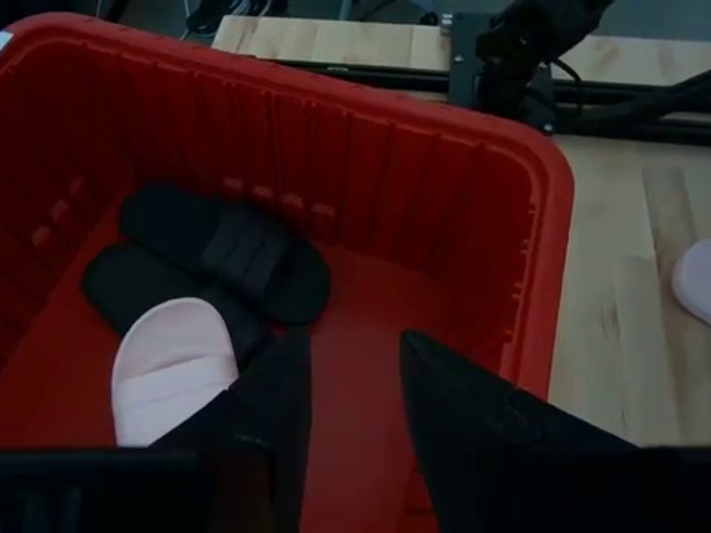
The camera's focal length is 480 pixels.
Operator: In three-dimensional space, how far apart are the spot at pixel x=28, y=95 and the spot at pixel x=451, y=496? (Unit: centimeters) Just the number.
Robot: 44.9
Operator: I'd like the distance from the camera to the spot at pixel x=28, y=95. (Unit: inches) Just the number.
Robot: 14.7
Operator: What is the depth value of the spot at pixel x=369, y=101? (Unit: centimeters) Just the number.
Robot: 34.6
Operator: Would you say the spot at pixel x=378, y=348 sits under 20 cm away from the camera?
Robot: No.
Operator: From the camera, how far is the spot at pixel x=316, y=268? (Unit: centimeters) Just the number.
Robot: 47.2
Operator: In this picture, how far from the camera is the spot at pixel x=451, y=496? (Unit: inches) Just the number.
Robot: 3.1
